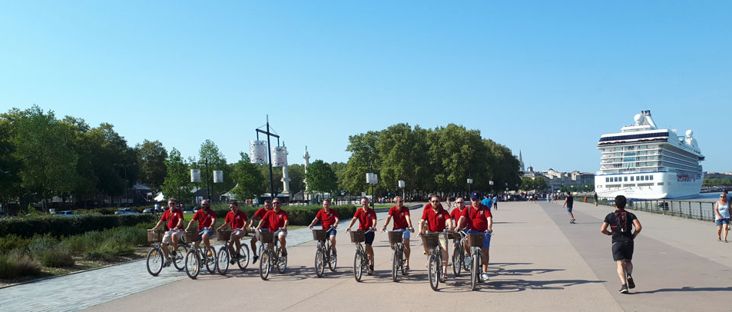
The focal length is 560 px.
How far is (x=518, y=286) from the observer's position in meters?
9.13

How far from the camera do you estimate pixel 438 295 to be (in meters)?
8.50

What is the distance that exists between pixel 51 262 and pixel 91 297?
15.3ft

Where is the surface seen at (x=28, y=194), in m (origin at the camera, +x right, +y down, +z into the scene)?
(-36.90, 4.24, 61.27)

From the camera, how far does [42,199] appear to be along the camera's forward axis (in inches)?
2769

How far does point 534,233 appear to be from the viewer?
20793 millimetres

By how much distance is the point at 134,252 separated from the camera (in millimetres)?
16358

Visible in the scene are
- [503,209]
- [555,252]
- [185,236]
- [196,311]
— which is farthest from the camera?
[503,209]

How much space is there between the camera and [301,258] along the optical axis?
1436 centimetres

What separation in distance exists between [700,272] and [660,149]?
3070 inches

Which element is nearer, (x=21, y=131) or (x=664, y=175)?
(x=21, y=131)

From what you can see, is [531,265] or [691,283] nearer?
[691,283]

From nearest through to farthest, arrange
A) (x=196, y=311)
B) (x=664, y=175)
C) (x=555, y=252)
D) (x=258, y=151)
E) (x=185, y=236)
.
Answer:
(x=196, y=311), (x=185, y=236), (x=555, y=252), (x=258, y=151), (x=664, y=175)

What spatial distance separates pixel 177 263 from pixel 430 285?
6213 millimetres

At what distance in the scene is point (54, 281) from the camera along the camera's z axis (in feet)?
37.0

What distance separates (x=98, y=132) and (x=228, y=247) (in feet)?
242

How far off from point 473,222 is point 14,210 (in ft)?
227

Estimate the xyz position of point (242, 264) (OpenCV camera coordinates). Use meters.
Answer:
(-2.75, 2.42, 12.44)

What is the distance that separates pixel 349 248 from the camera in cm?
1684

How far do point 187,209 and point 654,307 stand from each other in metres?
54.9

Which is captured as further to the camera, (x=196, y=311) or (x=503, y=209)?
(x=503, y=209)

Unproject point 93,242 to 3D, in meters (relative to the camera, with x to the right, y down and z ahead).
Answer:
(-7.93, 2.52, 16.32)

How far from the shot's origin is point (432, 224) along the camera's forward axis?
399 inches
